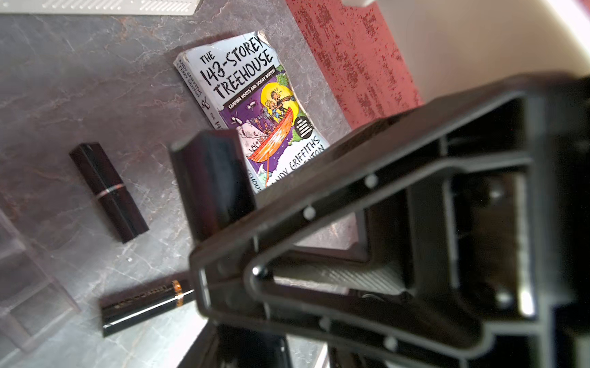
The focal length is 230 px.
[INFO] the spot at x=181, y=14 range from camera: 26.9 cm
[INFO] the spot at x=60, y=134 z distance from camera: 16.3 cm
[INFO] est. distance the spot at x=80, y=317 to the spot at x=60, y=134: 12.6 cm
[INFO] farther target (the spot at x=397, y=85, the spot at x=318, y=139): The spot at x=397, y=85
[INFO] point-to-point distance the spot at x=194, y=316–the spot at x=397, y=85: 53.7 cm
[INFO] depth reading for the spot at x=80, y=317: 14.8 cm
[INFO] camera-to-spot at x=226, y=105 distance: 25.9 cm
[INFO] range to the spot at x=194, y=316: 20.1 cm
